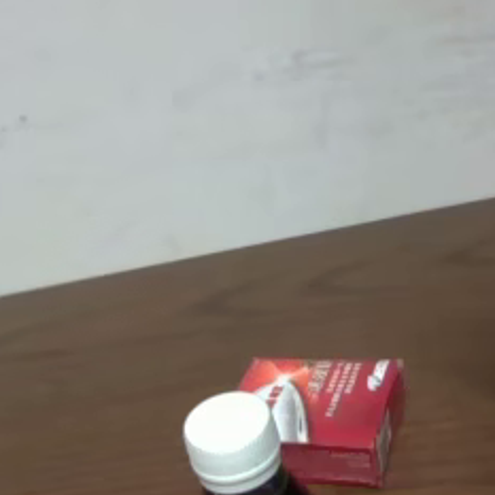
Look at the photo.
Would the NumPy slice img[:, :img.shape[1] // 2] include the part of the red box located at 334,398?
no
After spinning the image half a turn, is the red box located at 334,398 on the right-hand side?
no
